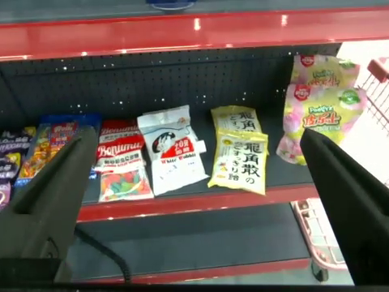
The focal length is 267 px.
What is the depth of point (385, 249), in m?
0.072
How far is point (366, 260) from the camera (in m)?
0.080
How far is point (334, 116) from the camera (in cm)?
59.9
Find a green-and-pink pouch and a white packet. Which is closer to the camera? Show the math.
Green-and-pink pouch: pixel (319, 101), depth ≈ 59.4 cm
White packet: pixel (170, 150), depth ≈ 66.5 cm
Depths: 59.4 < 66.5
Closer to the camera: green-and-pink pouch
